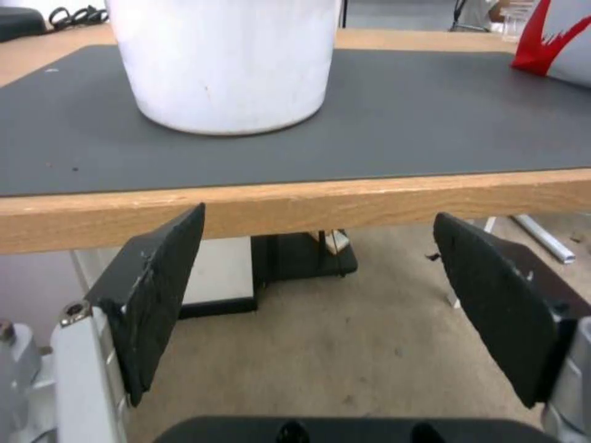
In this picture, how far from the camera is the point at <377, 220>?
[A] 22.4 cm
[B] 45.7 cm
[A]
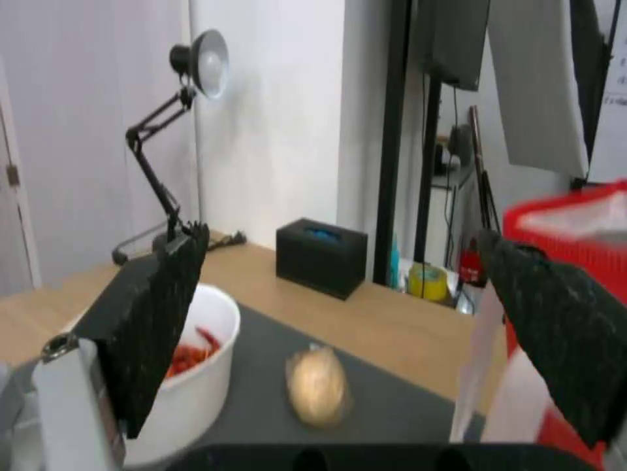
In this picture, how far from the camera is the black desk lamp at pixel <196, 65>?
[A] 74.0 cm
[B] 51.8 cm
[A]
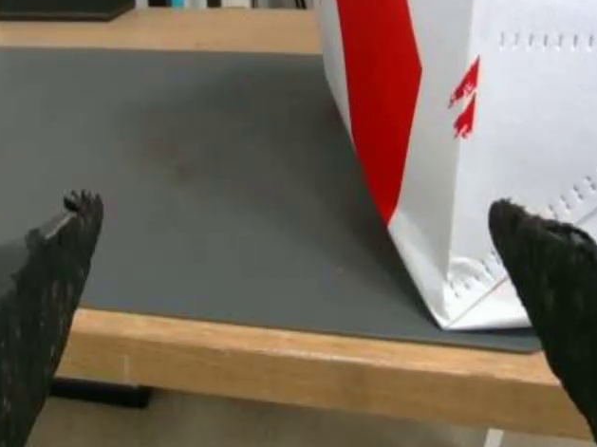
In this picture, how far from the camera is the bag at pixel <521, 61>?
[A] 19.1 cm
[B] 9.1 cm
[A]
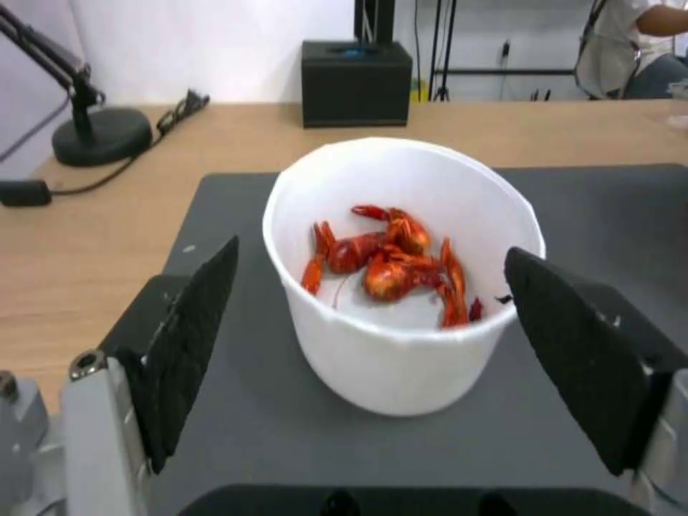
In this picture, how far from the camera is the bowl at pixel <401, 287>?
[A] 34.6 cm
[B] 4.2 cm
[C] 8.5 cm
[D] 17.2 cm
[A]
